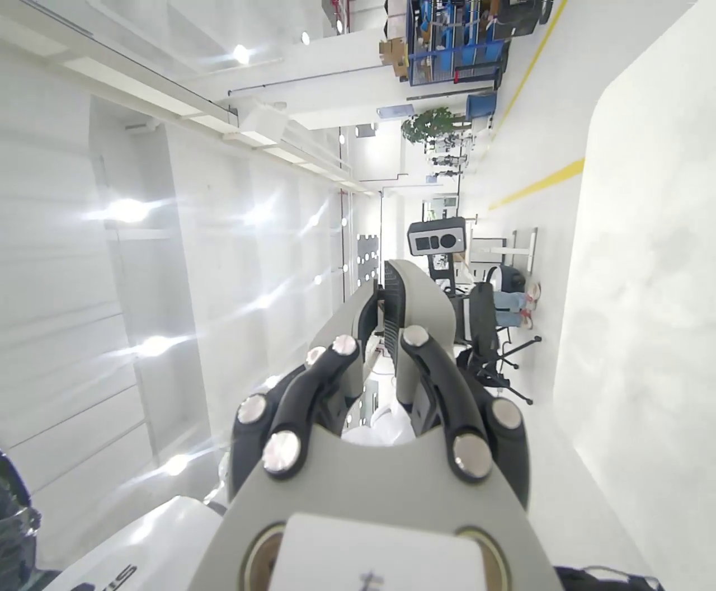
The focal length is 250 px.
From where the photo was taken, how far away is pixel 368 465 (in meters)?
0.06

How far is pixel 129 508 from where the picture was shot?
332.9 cm

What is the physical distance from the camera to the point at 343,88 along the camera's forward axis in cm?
494.9

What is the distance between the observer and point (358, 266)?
8.04 meters

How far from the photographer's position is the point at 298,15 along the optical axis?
5.15 meters

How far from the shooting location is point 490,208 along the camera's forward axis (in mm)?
4433

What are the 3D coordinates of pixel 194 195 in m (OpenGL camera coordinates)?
(-3.092, 1.365, -4.159)

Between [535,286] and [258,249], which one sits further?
[258,249]

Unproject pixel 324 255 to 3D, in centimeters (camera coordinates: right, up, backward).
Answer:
(-156.9, 59.7, -707.4)

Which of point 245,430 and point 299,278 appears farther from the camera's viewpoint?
point 299,278

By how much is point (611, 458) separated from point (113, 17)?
20.509 feet

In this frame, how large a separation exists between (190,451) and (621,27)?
6683 millimetres

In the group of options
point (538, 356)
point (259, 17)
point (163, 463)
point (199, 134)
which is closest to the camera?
point (538, 356)

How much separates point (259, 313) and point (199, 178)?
2.68 meters

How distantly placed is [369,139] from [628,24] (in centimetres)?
668.1

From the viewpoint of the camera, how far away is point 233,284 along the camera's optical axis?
4.67m

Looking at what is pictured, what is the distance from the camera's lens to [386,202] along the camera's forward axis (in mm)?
7567

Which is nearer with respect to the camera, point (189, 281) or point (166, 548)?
point (166, 548)

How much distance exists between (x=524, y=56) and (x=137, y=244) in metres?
5.86

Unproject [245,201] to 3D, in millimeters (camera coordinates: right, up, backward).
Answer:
(-2709, 1515, -5021)

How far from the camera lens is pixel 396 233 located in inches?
300.96

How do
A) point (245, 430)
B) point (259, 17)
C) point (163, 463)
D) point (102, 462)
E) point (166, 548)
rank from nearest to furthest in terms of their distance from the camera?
1. point (245, 430)
2. point (166, 548)
3. point (102, 462)
4. point (163, 463)
5. point (259, 17)

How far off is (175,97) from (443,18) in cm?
422.1
